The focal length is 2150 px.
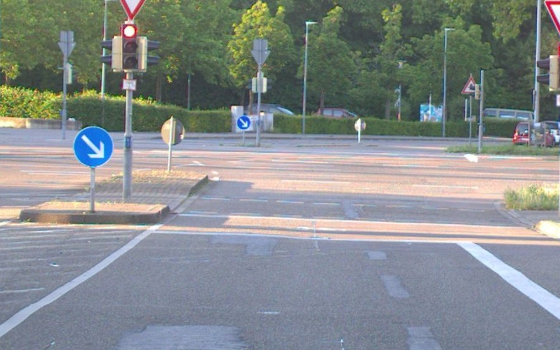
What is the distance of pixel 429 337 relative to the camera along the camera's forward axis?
15556 mm

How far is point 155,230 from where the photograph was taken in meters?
29.0

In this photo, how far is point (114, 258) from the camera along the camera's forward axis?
23.7 m

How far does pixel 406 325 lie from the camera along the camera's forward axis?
16.4 meters

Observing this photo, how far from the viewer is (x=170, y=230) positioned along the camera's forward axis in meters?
29.1
